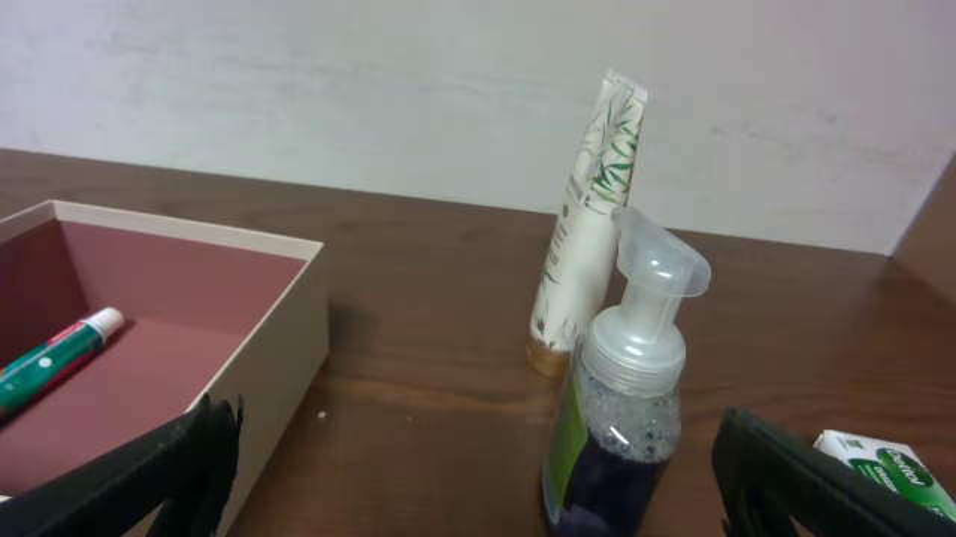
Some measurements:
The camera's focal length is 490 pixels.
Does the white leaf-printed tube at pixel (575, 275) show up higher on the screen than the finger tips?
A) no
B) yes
B

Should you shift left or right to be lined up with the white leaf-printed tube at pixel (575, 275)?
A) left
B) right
B

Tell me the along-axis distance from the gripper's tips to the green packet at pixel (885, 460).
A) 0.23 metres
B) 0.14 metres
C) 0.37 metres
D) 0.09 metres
B

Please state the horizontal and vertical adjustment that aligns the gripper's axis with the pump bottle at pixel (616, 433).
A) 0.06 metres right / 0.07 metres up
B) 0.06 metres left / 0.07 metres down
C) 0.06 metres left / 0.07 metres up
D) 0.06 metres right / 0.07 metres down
D

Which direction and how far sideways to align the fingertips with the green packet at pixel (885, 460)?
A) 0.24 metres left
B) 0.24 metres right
B

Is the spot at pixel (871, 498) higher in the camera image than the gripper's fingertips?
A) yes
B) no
B

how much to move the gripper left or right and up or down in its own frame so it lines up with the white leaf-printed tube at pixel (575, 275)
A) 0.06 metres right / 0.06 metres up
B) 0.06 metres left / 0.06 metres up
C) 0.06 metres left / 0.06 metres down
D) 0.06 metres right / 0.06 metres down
D

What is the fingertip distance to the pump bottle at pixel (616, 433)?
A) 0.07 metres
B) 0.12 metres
B

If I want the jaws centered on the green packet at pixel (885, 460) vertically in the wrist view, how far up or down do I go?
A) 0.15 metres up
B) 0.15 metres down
B

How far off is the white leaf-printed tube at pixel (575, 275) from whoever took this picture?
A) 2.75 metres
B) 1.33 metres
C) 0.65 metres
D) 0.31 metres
D

